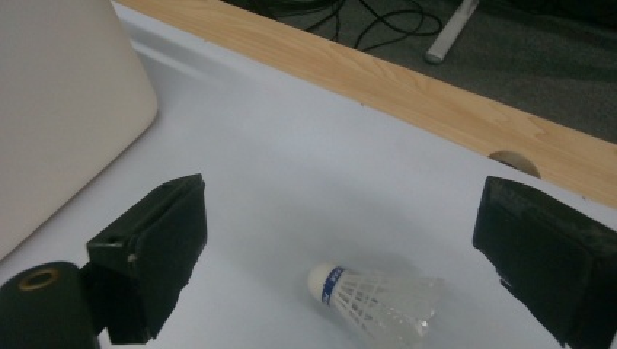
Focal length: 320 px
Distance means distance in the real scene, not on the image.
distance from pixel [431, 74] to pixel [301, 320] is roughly one thousand two hundred forty-seven millimetres
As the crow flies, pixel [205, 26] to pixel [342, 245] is three hundred forty-one millimetres.
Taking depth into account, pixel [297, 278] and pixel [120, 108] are one hundred ninety millimetres apart.
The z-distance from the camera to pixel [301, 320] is two hundred nine millimetres.
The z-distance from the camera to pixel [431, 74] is one thousand two hundred forty-five millimetres.
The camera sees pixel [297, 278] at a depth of two hundred twenty-three millimetres.
